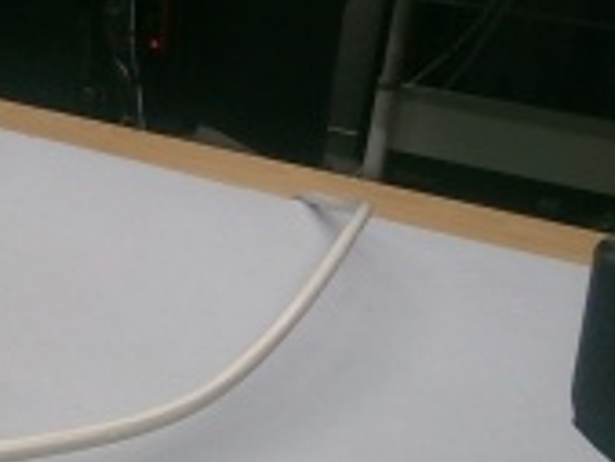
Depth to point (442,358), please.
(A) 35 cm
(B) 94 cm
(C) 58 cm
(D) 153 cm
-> (A)
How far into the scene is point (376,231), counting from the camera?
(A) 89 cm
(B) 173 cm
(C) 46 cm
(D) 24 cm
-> (C)
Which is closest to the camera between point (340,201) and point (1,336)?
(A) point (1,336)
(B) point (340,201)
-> (A)
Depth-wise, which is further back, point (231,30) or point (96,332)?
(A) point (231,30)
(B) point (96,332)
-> (A)
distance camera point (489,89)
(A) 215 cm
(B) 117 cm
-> (A)
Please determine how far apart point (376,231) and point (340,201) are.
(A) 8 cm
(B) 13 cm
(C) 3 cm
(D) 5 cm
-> (C)
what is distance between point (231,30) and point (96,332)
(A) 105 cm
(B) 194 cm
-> (B)
